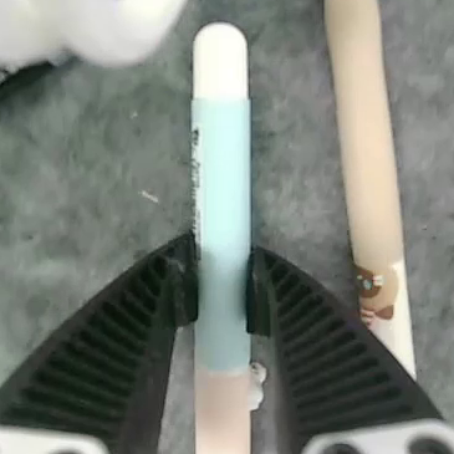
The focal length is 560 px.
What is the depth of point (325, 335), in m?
0.099
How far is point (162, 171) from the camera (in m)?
0.120
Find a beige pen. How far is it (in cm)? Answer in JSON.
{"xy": [366, 146], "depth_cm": 11.6}
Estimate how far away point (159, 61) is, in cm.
11.7
